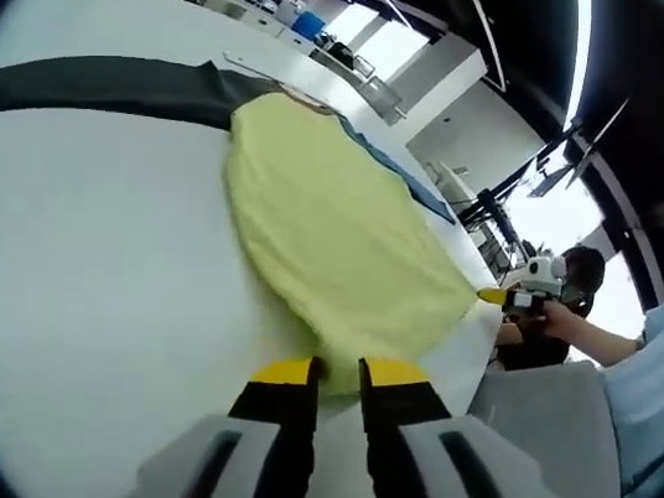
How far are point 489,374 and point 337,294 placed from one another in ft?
0.905

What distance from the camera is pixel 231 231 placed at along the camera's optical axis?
0.155m

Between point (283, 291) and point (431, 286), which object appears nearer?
point (283, 291)

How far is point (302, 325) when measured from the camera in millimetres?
151

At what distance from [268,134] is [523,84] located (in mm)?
4716

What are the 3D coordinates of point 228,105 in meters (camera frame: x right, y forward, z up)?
(-0.108, 0.228, 0.148)

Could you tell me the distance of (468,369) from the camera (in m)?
0.257

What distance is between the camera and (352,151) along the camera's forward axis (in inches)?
15.09

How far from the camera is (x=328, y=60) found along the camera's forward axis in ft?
7.514

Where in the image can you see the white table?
(74,279)

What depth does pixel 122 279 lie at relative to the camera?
0.299 ft

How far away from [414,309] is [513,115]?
207.17 inches

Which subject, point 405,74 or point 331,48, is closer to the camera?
point 331,48

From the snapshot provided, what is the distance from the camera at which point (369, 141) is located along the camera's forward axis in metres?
0.528

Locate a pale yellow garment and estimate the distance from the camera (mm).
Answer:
(323,223), 219 mm

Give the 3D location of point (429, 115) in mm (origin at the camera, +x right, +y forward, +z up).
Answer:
(1671, 3875, 2298)

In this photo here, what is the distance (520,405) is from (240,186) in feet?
1.221

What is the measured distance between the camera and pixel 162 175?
0.138 metres

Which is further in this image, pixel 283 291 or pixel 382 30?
pixel 382 30
